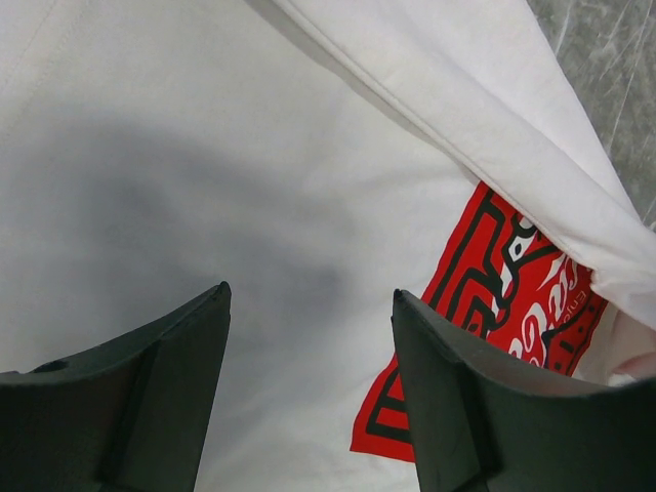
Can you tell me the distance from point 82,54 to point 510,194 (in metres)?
0.222

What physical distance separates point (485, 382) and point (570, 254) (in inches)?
10.50

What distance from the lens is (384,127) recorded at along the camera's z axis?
18.8cm

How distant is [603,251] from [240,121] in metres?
0.270

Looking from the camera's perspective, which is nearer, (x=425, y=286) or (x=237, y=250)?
(x=237, y=250)

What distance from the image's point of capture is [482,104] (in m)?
0.216

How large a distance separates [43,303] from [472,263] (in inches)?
8.59

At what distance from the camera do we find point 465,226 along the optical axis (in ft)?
0.777

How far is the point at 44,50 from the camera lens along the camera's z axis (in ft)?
0.374

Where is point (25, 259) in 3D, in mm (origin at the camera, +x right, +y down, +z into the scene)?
(-94, 4, 124)

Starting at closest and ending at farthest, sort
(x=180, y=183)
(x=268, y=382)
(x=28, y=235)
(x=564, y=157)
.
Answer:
(x=28, y=235)
(x=180, y=183)
(x=268, y=382)
(x=564, y=157)

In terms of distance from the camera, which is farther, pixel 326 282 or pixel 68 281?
pixel 326 282

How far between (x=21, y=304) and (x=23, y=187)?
0.123 feet

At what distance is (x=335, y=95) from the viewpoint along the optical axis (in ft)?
0.555

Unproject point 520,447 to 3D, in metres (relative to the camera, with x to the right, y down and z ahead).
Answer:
(0.027, 0.028, 0.056)

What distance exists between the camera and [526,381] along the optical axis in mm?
66

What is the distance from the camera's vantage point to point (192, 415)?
110 millimetres

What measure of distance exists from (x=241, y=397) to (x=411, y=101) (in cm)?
15.9

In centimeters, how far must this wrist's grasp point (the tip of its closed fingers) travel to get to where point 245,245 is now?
3.6

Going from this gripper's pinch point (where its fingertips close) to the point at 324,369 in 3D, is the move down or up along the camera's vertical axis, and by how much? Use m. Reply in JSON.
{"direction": "down", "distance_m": 0.044}

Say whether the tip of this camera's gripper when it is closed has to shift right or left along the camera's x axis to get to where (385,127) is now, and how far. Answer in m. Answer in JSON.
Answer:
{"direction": "right", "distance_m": 0.034}

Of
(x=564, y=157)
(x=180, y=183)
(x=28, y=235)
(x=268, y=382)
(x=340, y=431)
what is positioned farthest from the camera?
(x=564, y=157)

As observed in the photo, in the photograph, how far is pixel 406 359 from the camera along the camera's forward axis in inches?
4.90

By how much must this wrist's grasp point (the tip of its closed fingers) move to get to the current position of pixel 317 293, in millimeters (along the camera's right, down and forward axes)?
(2, 4, 40)

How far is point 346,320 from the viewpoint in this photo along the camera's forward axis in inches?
8.02

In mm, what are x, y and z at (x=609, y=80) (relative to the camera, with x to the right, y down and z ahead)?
(205, -122, 288)

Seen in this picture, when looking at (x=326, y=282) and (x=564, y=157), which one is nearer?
(x=326, y=282)
